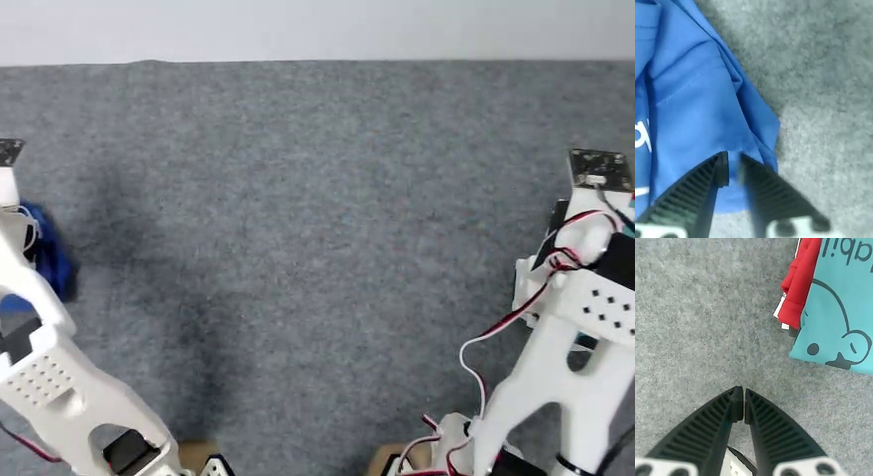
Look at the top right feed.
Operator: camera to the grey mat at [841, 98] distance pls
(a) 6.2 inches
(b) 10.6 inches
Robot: (a)
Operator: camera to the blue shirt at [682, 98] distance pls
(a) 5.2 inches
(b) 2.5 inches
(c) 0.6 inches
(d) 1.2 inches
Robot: (a)
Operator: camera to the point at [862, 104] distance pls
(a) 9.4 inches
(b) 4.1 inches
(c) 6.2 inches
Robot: (c)
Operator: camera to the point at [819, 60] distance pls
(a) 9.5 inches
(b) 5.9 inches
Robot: (b)
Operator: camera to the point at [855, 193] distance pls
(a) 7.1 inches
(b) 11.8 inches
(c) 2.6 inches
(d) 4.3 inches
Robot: (a)
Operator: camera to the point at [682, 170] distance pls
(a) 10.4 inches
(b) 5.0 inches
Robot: (b)
